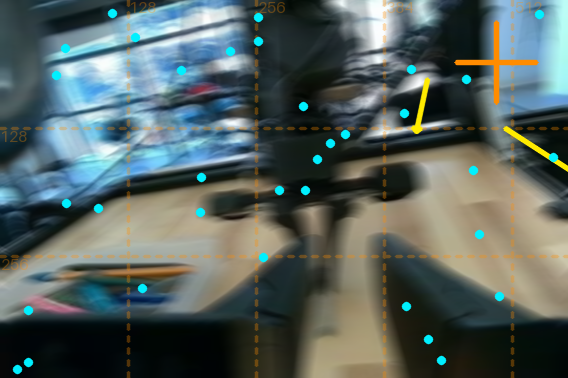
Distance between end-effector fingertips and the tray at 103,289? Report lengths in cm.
33.2 cm.
